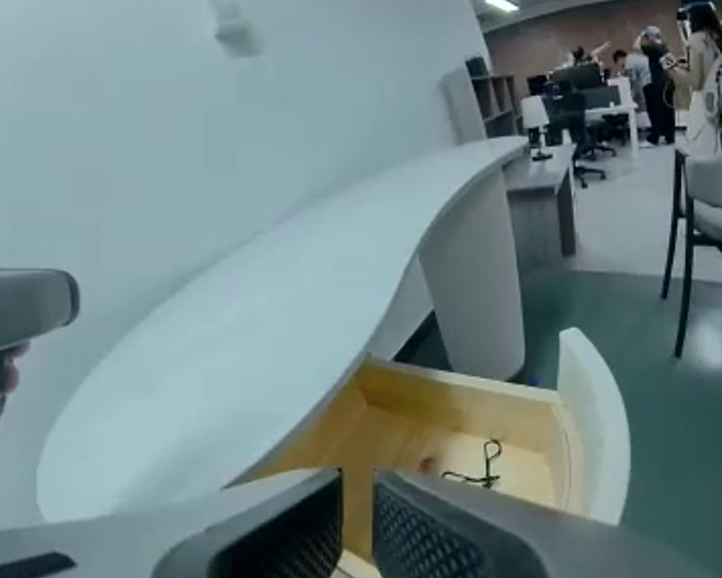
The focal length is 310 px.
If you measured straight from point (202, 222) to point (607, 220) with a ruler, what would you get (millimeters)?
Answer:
2667 millimeters
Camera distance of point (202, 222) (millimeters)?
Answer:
703 millimeters
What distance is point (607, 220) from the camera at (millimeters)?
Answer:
2024 millimeters
